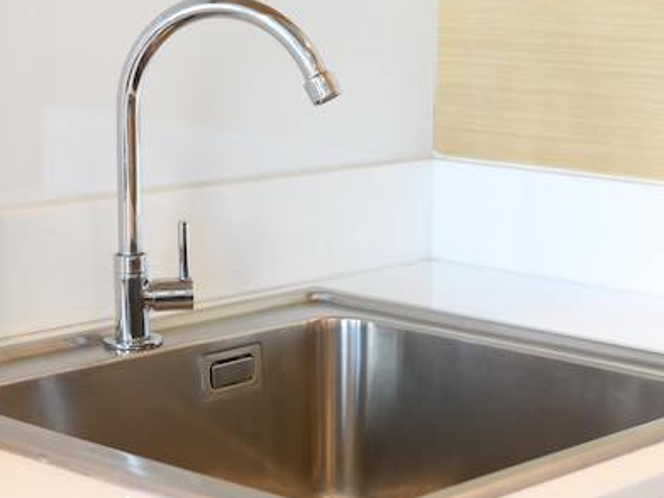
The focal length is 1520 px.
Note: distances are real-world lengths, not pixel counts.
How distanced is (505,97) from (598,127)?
15 cm

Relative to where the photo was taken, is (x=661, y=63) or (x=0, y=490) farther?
(x=661, y=63)

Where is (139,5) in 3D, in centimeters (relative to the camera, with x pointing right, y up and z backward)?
(-21, 26, -164)

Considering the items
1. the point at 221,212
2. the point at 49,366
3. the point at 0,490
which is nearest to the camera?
the point at 0,490

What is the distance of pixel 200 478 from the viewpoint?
1.11 meters

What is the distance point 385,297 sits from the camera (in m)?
1.78

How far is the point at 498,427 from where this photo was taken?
1586 mm

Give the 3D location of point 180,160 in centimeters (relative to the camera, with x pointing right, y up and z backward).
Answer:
(-17, 10, -170)

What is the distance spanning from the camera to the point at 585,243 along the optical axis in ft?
6.10

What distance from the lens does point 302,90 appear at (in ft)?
6.01

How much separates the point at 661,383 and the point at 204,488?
0.55m

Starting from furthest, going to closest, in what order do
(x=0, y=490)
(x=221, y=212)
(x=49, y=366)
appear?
(x=221, y=212), (x=49, y=366), (x=0, y=490)

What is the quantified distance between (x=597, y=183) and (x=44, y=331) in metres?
0.69

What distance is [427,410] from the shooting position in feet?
5.38

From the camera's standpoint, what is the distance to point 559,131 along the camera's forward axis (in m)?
1.88

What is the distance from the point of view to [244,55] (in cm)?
176

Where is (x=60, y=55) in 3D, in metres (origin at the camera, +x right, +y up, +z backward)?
(-0.28, 0.20, -1.57)

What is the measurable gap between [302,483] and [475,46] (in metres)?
0.64

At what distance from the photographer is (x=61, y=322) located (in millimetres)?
1595

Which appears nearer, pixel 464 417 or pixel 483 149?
pixel 464 417

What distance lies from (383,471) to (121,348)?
0.34 meters

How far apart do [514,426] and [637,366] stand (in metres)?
0.15

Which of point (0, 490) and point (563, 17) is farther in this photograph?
point (563, 17)
